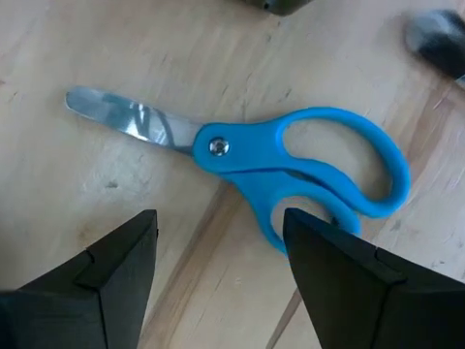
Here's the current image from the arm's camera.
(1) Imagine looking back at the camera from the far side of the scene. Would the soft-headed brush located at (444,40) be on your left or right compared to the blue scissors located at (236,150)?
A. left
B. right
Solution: A
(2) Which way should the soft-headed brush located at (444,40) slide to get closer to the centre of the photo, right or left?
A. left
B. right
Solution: A
